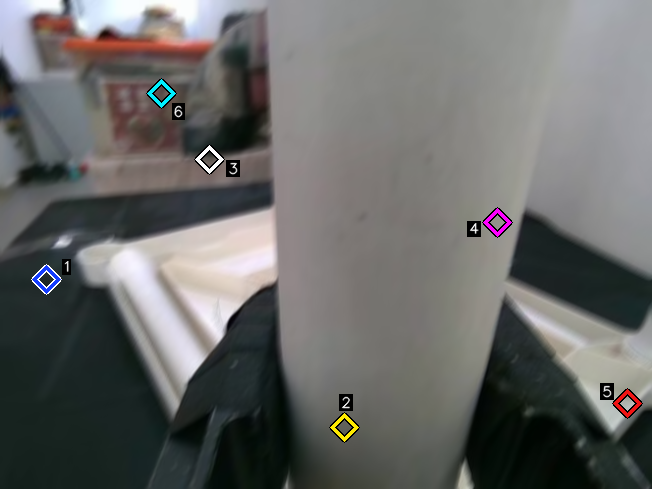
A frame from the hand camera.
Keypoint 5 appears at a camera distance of 307 mm.
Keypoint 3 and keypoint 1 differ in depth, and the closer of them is keypoint 1.
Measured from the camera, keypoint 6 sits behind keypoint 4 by 910 mm.
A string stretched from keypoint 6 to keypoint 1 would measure 623 mm.
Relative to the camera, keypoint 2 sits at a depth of 62 mm.
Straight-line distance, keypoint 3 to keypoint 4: 1020 mm.
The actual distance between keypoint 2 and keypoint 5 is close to 342 mm.
